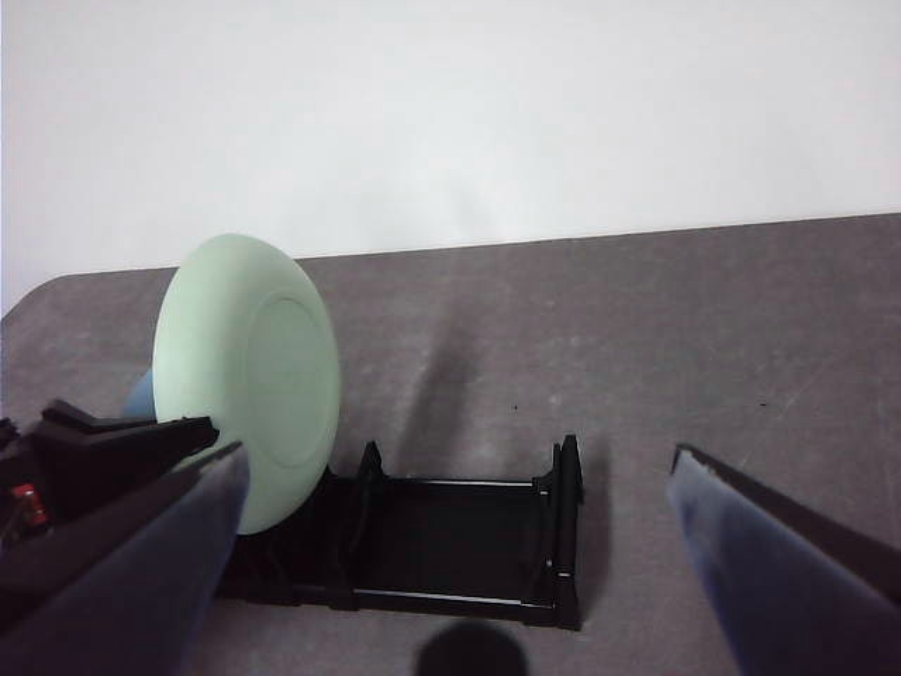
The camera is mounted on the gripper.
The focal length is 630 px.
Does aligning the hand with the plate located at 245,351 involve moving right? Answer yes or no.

No

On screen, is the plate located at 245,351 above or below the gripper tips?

Above

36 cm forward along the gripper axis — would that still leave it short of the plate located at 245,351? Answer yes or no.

No

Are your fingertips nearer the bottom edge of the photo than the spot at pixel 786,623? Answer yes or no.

No

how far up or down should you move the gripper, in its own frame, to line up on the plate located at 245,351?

7.9 cm down

